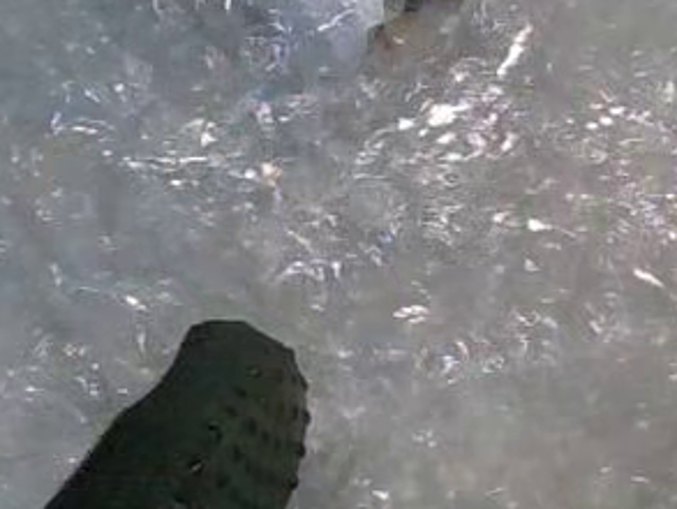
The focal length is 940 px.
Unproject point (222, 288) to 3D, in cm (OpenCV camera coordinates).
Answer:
(-1.3, 0.4, 11.0)

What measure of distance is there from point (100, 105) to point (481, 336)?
0.06 metres

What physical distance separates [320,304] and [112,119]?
4.0 centimetres

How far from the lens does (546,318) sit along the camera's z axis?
9.8 cm

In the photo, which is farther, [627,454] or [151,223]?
[151,223]

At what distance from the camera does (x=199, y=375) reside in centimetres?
8.4

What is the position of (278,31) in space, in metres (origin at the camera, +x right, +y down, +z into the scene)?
(-0.007, -0.028, 0.123)

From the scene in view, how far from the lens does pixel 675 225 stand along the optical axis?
100 millimetres

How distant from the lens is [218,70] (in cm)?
12.5

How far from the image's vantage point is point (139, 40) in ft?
0.43

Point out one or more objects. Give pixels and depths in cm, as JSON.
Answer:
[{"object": "bubble wrap", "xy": [454, 167], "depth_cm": 11.1}]

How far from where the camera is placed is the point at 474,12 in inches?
4.76

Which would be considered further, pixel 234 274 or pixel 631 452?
pixel 234 274

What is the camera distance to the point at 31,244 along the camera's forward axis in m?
0.12

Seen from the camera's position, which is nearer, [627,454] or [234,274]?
[627,454]

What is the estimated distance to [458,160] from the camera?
11.2 cm

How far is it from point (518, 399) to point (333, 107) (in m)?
0.04

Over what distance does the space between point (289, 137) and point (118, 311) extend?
0.03 metres
